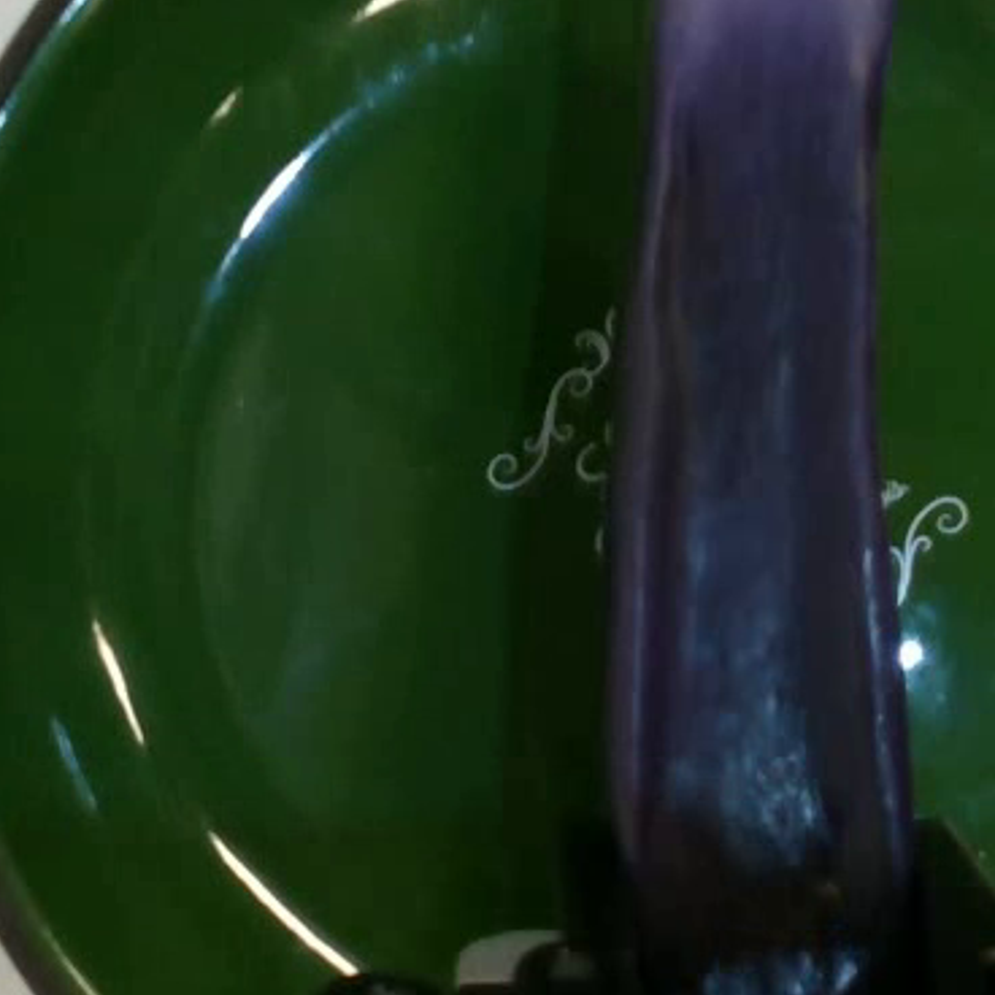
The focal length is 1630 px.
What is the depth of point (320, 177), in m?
0.25
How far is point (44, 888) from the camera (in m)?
0.22
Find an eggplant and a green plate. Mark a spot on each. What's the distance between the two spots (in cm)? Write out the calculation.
Eggplant: pixel (758, 682), depth: about 16.7 cm
Green plate: pixel (247, 466), depth: about 24.6 cm
Offset in the image plane: about 6.9 cm
Depth offset = 24.6 - 16.7 = 7.9 cm
Straight-line distance = sqrt(offset in the image plane^2 + depth offset^2) = sqrt(6.9^2 + 7.9^2) = 10.5 cm
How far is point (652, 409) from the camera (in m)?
0.17
